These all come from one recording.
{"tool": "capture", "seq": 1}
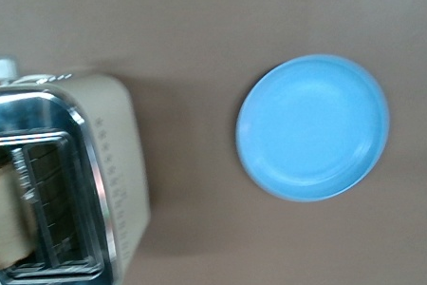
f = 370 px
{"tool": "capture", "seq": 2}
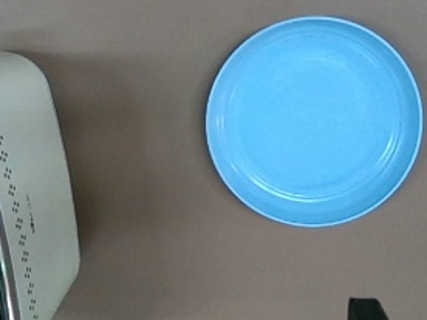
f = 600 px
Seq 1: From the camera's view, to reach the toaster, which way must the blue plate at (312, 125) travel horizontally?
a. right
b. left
b
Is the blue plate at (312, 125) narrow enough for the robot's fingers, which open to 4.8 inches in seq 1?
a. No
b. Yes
a
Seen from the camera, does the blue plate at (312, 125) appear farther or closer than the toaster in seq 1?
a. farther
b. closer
a
